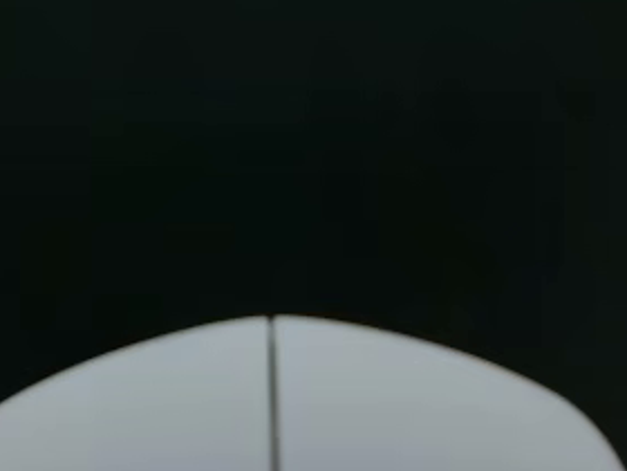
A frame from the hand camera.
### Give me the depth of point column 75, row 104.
roughly 0.142 m

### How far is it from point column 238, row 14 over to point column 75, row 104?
roughly 0.019 m

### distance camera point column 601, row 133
roughly 0.155 m

